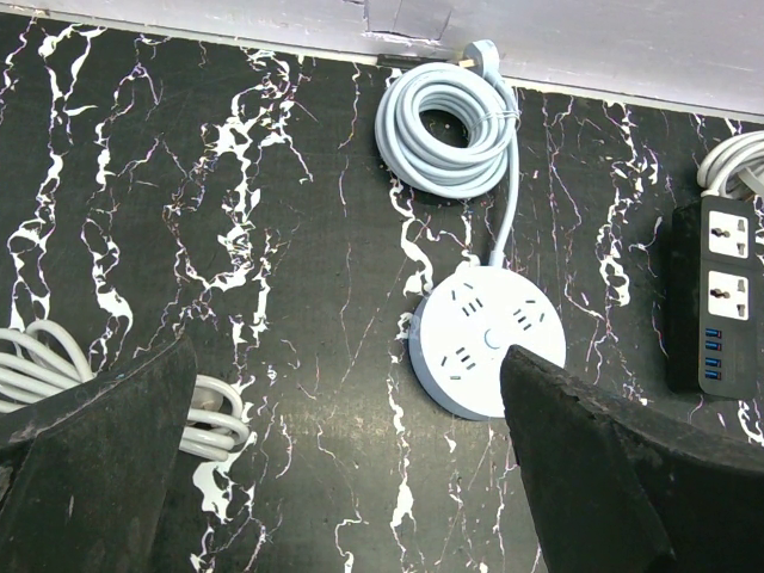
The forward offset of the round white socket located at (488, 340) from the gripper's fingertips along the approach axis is 12.2 centimeters.
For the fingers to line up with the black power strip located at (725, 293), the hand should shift 28.8 centimeters to the right.
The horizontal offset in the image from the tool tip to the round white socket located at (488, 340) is 9.7 centimeters to the right.
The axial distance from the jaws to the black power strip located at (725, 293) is 16.8 centimeters.
